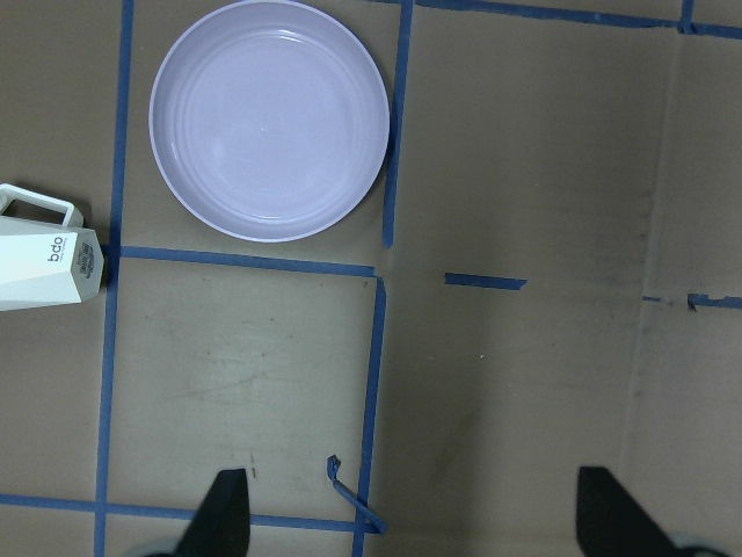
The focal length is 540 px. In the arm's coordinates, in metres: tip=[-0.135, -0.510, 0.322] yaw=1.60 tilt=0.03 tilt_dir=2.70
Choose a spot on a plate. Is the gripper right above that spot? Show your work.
Plate: at (269, 105)
Spot straight below the gripper: (382, 317)
Offset right in the picture ≈ -0.098 m
Offset up in the picture ≈ 0.187 m
Picture right, in the arm's axes = (cos(yaw), sin(yaw)) = (cos(1.60), sin(1.60)) = (-0.029, 1.000)
Picture up, in the arm's axes = (-sin(yaw), cos(yaw)) = (-1.000, -0.029)
Move = offset right * picture right + offset up * picture up = -0.098 * (-0.029, 1.000) + 0.187 * (-1.000, -0.029) = (-0.184, -0.103) m
Target = tip + move = (-0.135, -0.510) + (-0.184, -0.103) = (-0.319, -0.613) m
Length of the move = sqrt((-0.184)^2 + (-0.103)^2) = 0.211 m
Lined up (within 0.02 m)? 0.211 >= 0.02, so no
